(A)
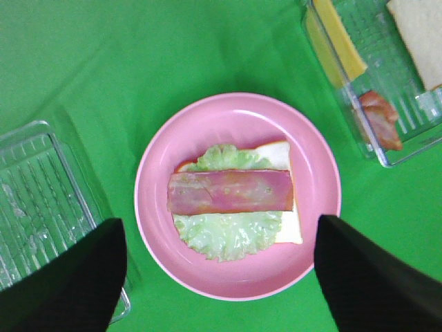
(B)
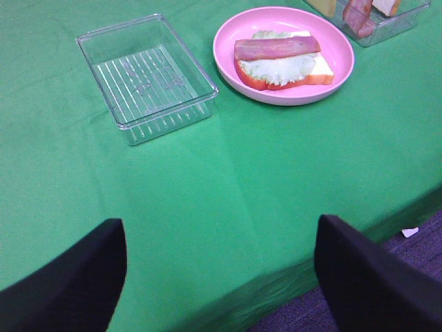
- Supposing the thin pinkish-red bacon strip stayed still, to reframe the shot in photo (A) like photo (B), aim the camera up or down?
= down
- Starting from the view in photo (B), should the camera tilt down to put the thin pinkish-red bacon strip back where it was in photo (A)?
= no
